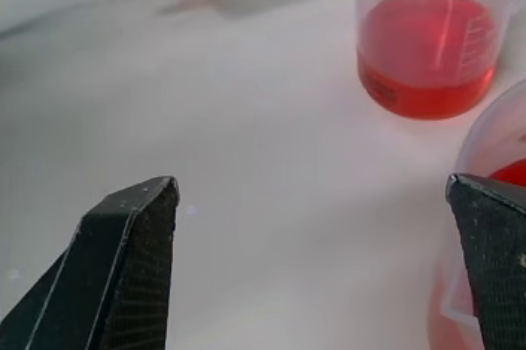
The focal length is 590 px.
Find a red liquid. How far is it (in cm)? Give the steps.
Pixel: (409, 76)
Edge pixels: (358, 55), (495, 55)
Size in pixels = 495 − 358 = 137 px
Actual size ≈ 6.0 cm
Depth = focal length × actual size ÷ size in pixels = 590 × 6.0 ÷ 137 = 25.8 cm
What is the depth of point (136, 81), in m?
0.315
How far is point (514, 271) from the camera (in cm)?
7.8
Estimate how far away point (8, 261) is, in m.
0.268
